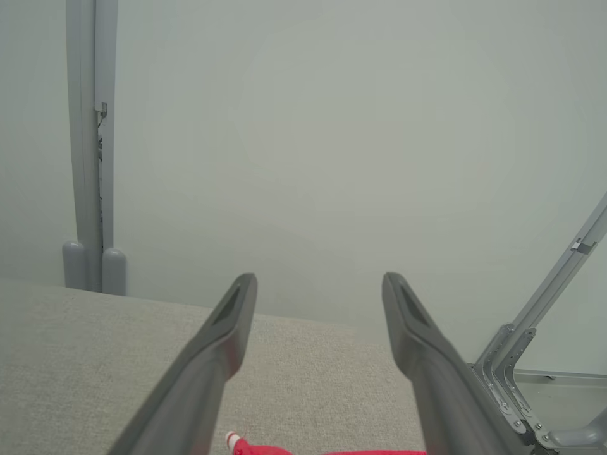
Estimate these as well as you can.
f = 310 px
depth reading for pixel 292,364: 0.307 metres
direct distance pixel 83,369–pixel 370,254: 0.531 metres
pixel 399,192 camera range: 0.613 metres
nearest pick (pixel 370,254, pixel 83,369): Pixel 83,369
